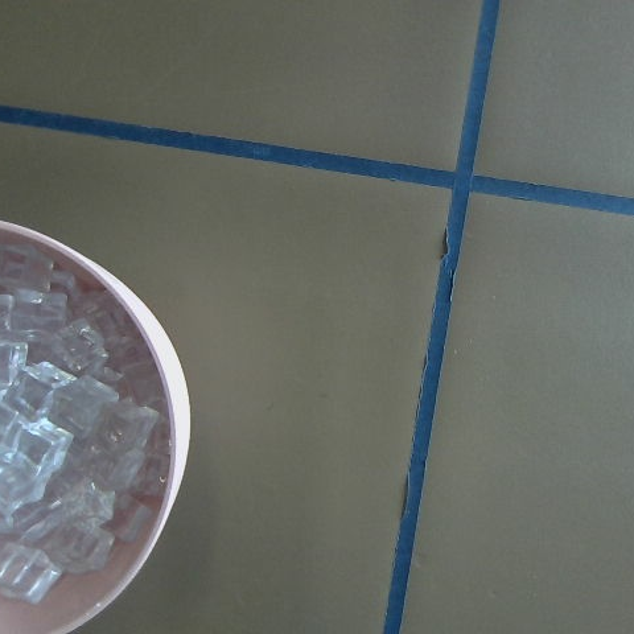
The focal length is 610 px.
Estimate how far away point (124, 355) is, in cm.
31.9
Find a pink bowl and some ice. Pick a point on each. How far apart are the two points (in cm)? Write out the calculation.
Pink bowl: pixel (77, 597), depth ~ 30.5 cm
Ice: pixel (24, 573), depth ~ 31.2 cm
Offset in the image plane ~ 3.2 cm
Depth offset = 31.2 - 30.5 = 0.7 cm
Distance = sqrt(offset in the image plane**2 + depth offset**2) = sqrt(3.2**2 + 0.7**2) = 3.3 cm
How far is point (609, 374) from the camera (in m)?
0.368
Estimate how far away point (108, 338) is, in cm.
31.8
